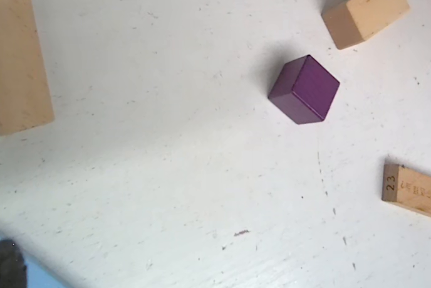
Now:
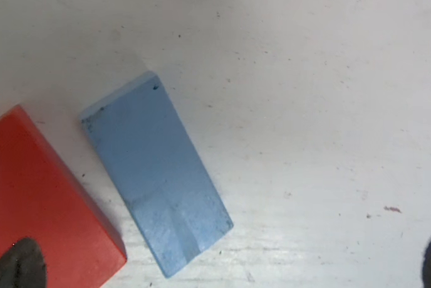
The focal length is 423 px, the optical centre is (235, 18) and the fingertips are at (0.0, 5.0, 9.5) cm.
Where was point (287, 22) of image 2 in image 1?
[103, 137]
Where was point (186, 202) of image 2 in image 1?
out of view
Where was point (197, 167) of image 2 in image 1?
[56, 286]
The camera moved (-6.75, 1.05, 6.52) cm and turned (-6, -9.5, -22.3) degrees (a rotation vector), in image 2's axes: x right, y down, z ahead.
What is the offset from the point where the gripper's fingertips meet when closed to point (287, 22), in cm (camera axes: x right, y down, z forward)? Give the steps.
Same point in image 1: (103, 137)
Lens distortion: small
Without the rotation = (103, 137) rotated by (6, 9.5, 22.3) degrees = (152, 45)
Shift in x = 152 - 287 = -135 px
Pixels from centre = 152 - 235 = -83 px
Depth = (focal length × move right - pixels from centre × move ahead) / shift = (423 × (-6.75) - (-83) × 6.52) / (-135) = (-2855.25 - (-541.16)) / (-135) = -2314.09 / (-135) = 17.1 cm
Right of the camera = (x - centre x) × depth / focal length = (287 - 235) × 17.1 / 423 = 2.1 cm
Down from the camera = (y - centre y) × depth / focal length = (22 - 18) × 17.1 / 423 = 0.2 cm
From the fingertips = (right, down, depth) - fingertips = (2.1, 0.2, 17.1) - (0.0, 5.0, 9.5) = (2.1, -4.8, 7.6) cm
Between the fingers? no
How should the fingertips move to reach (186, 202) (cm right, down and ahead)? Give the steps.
Same point in image 1: out of view, so can't triangulate
Estimated depth ≈ 14.6 cm
Right of the camera ≈ -1.7 cm
Down from the camera ≈ 6.0 cm
From the fingertips = (right, down, depth) - fingertips = (-1.7, 6.0, 14.6) - (0.0, 5.0, 9.5) = (-1.7, 1.0, 5.1) cm
Between the fingers? no
